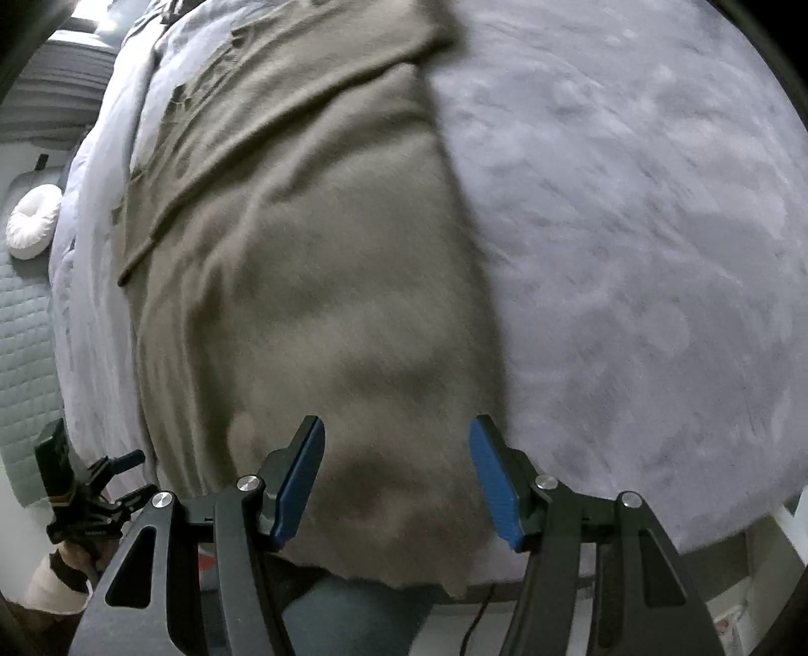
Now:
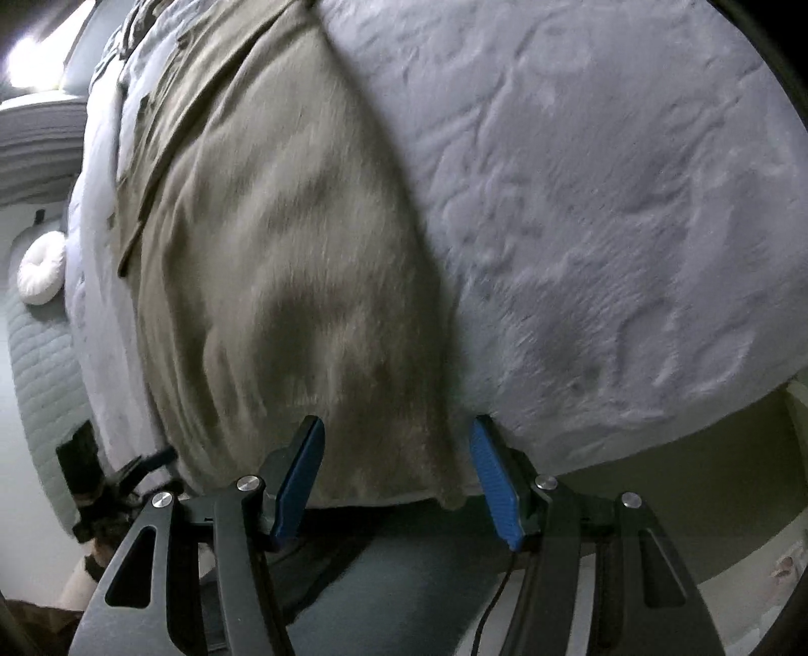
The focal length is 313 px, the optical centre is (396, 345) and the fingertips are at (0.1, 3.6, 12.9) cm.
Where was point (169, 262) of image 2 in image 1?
[195, 324]
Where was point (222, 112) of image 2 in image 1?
[290, 184]
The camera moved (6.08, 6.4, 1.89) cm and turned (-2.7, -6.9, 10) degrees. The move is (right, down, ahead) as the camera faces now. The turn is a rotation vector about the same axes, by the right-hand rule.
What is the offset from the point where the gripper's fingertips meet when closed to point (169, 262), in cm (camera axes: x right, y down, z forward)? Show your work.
Match in image 1: (195, 324)
Lens distortion: too large to triangulate
Depth ≈ 19.7 cm
Right of the camera ≈ -18.4 cm
Down from the camera ≈ -6.7 cm
From the fingertips = (right, down, depth) - fingertips = (-18.4, -6.7, 19.7) - (0.1, 3.6, 12.9) = (-18.5, -10.3, 6.8) cm
Between the fingers? no
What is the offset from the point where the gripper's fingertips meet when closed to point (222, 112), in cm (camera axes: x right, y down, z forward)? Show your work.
Match in image 1: (290, 184)
Lens distortion: too large to triangulate
Depth ≈ 14.0 cm
Right of the camera ≈ -11.6 cm
Down from the camera ≈ -15.6 cm
From the fingertips = (right, down, depth) - fingertips = (-11.6, -15.6, 14.0) - (0.1, 3.6, 12.9) = (-11.7, -19.2, 1.1) cm
Between the fingers? no
